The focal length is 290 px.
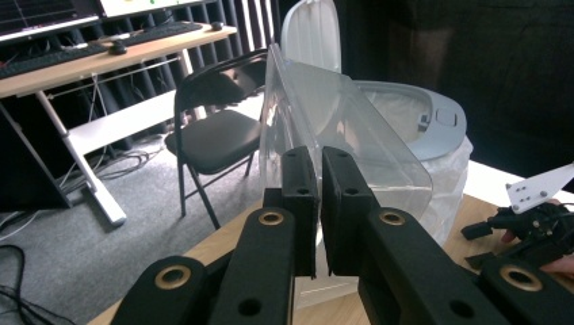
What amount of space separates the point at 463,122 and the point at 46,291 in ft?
5.09

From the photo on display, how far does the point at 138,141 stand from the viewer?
6.772 feet

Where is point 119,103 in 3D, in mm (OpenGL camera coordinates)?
(-1013, 360, -1783)

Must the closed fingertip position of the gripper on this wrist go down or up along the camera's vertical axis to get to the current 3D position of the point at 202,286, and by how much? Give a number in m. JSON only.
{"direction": "down", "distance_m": 0.017}

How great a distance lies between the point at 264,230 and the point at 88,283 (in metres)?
1.46

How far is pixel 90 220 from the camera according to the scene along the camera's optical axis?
1491mm

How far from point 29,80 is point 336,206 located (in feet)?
4.46

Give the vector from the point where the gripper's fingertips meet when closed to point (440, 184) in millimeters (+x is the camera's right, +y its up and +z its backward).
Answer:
(144, -16, -179)

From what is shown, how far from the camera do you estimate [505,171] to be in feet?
4.07

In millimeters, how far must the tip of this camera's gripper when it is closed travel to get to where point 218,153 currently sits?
992

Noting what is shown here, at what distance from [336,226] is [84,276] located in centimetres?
149.7

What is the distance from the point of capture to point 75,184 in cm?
172.0

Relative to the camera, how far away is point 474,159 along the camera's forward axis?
4.296 ft

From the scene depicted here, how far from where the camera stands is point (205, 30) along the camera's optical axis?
1.50 m

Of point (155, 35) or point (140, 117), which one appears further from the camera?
point (140, 117)

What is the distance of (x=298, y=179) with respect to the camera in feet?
0.29

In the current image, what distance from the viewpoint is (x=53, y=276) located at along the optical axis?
1.23 metres

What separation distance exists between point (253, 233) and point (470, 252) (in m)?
0.52

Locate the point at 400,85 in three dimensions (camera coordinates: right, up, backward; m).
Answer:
(0.158, 0.105, -0.403)

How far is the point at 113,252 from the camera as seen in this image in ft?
4.29

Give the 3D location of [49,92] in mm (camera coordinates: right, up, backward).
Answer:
(-1232, 364, -1516)

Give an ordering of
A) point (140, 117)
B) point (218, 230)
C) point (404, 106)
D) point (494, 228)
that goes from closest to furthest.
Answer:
point (404, 106)
point (494, 228)
point (218, 230)
point (140, 117)

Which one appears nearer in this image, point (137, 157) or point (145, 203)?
point (145, 203)

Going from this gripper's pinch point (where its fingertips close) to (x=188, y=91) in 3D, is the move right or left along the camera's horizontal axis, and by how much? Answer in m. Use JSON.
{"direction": "left", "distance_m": 0.294}

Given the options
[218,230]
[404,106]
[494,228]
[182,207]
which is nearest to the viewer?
[404,106]

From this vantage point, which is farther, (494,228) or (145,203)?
(145,203)

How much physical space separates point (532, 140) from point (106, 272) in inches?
70.52
